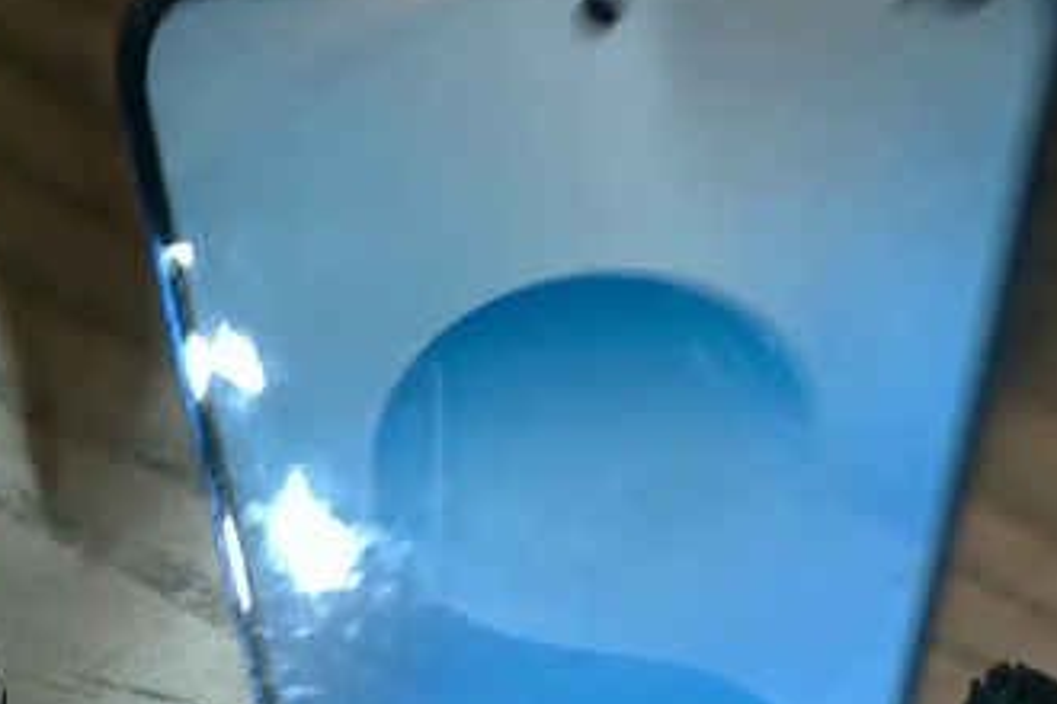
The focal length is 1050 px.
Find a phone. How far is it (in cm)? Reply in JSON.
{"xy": [584, 187], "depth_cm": 9.0}
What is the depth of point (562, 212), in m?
0.091
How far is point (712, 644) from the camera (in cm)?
11.9
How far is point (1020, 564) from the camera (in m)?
0.126
